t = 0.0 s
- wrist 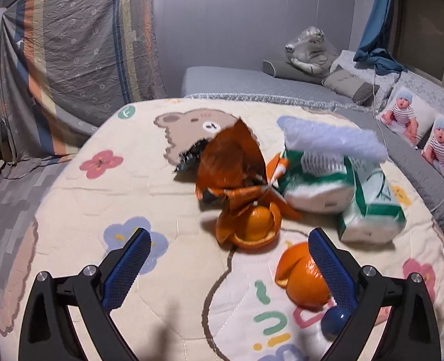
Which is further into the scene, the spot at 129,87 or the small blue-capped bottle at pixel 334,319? spot at 129,87
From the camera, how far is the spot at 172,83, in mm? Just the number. 1706
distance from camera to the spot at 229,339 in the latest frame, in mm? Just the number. 122
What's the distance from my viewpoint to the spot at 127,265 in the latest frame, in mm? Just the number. 81
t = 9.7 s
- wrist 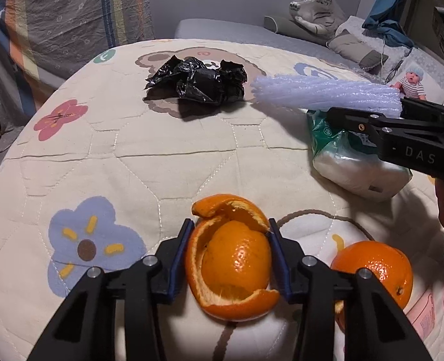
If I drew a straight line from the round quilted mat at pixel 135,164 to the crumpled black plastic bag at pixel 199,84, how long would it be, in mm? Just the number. 95
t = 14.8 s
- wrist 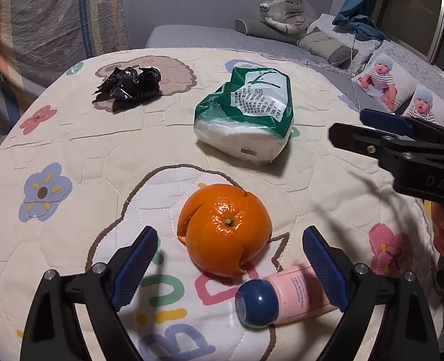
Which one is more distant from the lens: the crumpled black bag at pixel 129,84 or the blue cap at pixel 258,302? crumpled black bag
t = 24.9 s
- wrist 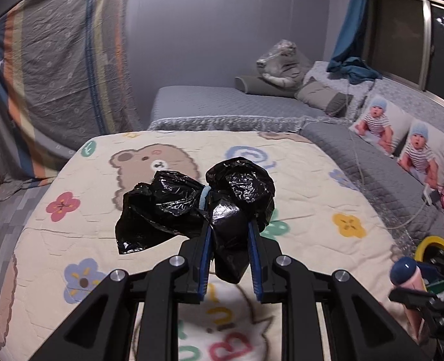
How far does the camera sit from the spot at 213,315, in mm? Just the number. 182
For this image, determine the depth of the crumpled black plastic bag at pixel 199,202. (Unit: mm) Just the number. 147
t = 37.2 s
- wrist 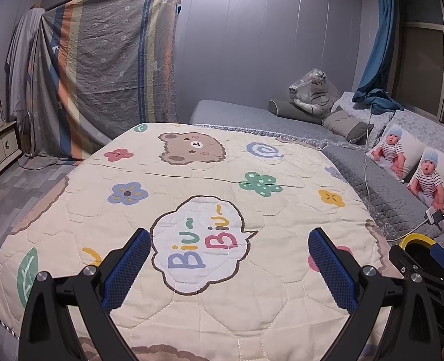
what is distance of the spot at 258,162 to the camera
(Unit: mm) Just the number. 509
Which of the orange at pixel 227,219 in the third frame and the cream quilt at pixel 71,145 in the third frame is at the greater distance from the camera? cream quilt
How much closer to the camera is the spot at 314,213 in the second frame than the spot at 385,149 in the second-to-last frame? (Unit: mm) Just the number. 775
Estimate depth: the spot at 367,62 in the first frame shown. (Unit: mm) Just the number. 1164
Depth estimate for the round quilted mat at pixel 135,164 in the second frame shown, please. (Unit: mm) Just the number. 141
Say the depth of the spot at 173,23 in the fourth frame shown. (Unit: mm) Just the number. 1304
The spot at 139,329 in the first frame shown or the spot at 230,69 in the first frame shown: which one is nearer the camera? spot at 139,329 in the first frame shown
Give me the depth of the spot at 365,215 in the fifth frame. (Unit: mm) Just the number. 336
